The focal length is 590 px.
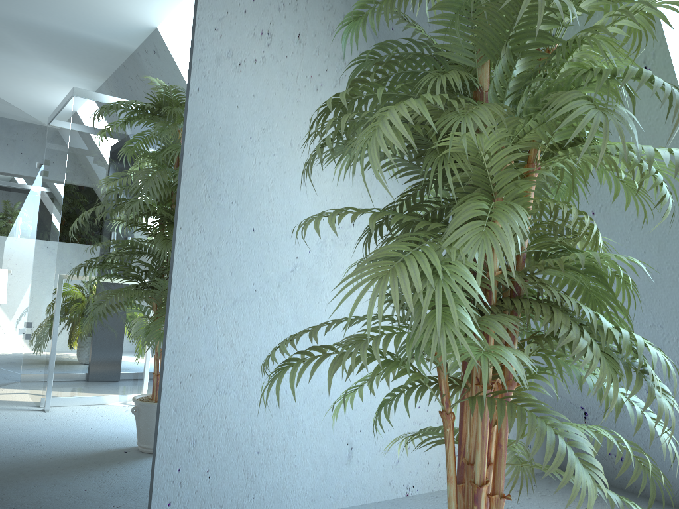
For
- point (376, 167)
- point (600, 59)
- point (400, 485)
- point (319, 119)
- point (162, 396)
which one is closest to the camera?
point (376, 167)

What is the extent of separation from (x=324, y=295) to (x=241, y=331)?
1.26 feet

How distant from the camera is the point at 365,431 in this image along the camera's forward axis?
246 centimetres

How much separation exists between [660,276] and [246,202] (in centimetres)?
153

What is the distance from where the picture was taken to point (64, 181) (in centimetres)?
182

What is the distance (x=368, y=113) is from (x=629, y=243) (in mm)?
1372

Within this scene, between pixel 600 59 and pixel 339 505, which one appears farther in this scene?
pixel 339 505

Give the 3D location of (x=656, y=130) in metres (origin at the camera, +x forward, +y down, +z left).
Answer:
(1.86, -0.39, -1.00)

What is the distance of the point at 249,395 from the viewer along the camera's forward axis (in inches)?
84.9

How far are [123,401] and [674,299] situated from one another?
77.2 inches

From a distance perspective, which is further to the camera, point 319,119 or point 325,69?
point 325,69

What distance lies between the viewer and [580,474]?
1060mm

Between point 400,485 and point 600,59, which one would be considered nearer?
point 600,59

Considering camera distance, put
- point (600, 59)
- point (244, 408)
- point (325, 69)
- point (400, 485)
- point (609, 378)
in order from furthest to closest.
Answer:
point (400, 485) → point (325, 69) → point (244, 408) → point (600, 59) → point (609, 378)

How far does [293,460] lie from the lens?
7.41ft

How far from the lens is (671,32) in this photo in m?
1.72

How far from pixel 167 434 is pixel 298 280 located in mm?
721

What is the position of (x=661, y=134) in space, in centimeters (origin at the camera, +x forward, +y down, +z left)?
(185, -38, -102)

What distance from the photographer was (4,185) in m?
1.73

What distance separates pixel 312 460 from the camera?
7.57ft

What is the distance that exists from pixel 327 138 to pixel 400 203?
0.82 ft

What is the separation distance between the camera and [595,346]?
3.68 feet

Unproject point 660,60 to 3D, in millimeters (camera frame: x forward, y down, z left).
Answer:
(1742, -574, -951)
